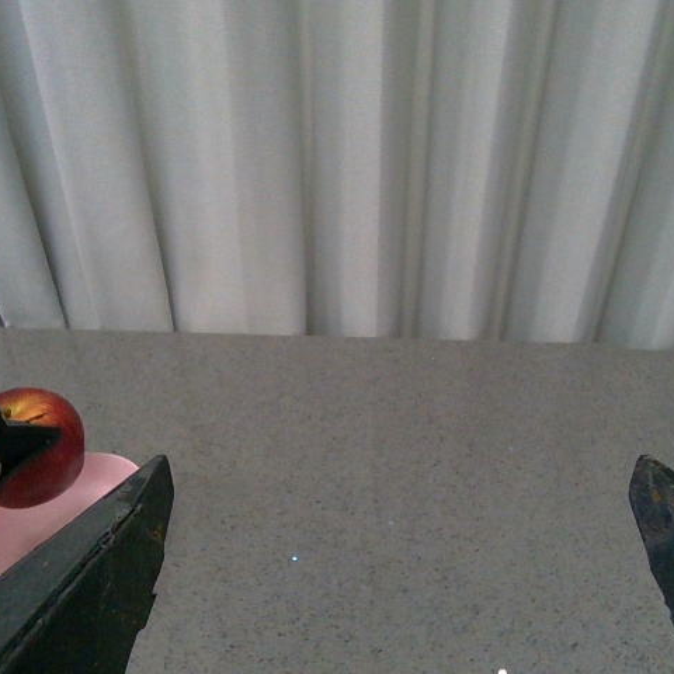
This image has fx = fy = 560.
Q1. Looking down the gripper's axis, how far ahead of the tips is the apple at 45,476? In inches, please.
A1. 7.7 inches.

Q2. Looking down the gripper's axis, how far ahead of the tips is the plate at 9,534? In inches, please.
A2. 8.4 inches.

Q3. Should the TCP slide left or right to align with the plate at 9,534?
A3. Left.

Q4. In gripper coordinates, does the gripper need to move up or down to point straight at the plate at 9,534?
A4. Down.

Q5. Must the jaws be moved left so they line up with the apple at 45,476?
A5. Yes.

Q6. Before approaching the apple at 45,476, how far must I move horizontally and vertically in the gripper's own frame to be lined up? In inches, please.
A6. 8.1 inches to the left and 7.5 inches down.

